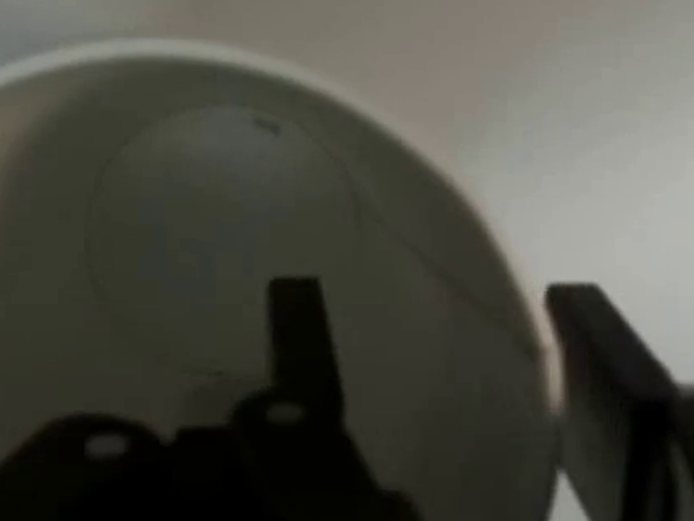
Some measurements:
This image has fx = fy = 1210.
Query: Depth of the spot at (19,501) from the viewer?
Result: 10.9 cm
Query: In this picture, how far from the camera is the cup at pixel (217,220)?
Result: 24.3 cm
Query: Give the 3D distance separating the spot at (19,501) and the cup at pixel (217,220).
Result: 13.7 cm
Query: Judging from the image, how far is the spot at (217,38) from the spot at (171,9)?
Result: 1.2 cm
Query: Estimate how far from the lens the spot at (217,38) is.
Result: 25.4 cm
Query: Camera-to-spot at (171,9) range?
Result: 25.4 cm
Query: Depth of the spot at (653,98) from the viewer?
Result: 26.0 cm
